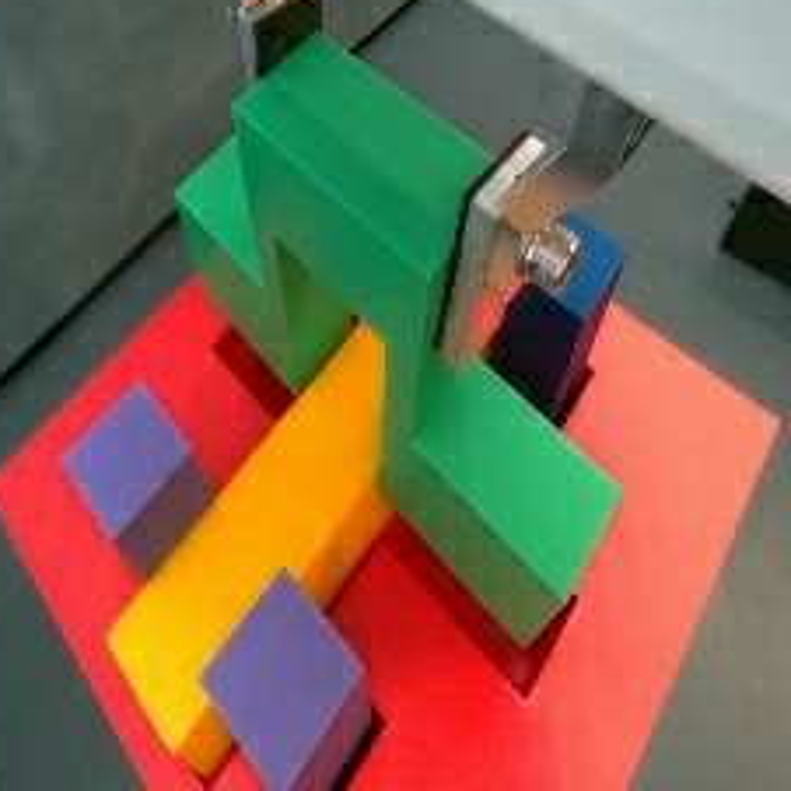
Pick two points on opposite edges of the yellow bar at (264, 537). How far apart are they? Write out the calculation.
True size ≈ 4.8 cm
Opposite edges: (215, 503), (336, 586)
Size in the image = sqrt((336 - 215)^2 + (586 - 503)^2) = 147 px
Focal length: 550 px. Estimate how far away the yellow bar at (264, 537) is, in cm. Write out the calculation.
Depth = focal length * true size / size in the image = 550 * 4.8 / 147 = 18.0 cm
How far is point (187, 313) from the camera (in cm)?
26.1
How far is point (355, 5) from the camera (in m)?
0.430
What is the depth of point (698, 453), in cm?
20.9
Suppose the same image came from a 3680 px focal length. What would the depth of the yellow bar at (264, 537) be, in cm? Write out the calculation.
Depth = focal length * true size / size in the image = 3680 * 4.8 / 147 = 120.2 cm
